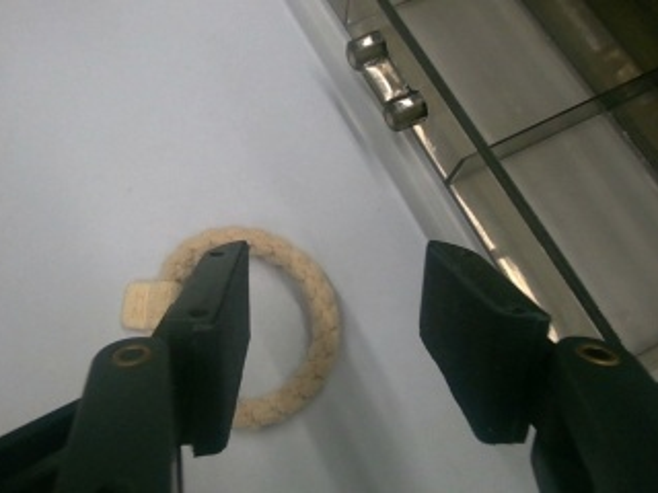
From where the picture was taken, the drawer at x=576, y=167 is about 156 mm away.
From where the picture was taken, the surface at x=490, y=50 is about 169 mm away.
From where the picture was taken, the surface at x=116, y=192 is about 140 mm away.
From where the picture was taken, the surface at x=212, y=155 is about 148 mm away.
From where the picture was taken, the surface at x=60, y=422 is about 60 mm away.
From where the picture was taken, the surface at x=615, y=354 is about 68 mm away.
